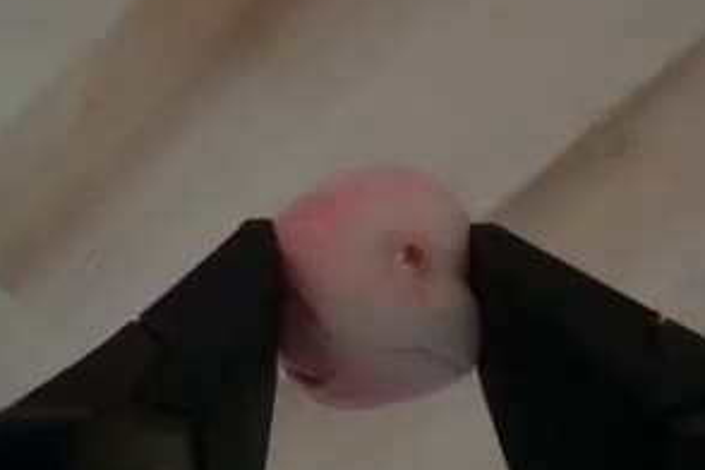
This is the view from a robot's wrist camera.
will need to grip the small pink round fruit, how wide is it
Answer in cm. Round it. Number only.
2
From the camera, how far is the small pink round fruit? Answer in cm. Round it. Number only.
9
